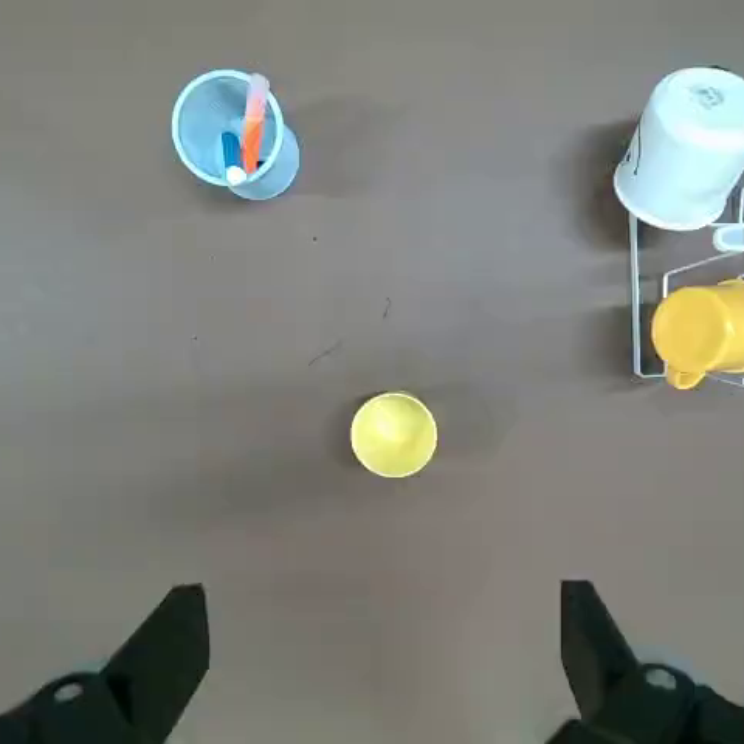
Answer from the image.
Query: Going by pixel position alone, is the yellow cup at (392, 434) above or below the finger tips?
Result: above
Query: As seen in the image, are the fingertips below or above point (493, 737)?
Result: above
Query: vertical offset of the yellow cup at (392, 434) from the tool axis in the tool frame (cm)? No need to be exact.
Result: down by 6
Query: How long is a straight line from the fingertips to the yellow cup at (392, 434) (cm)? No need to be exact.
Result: 44
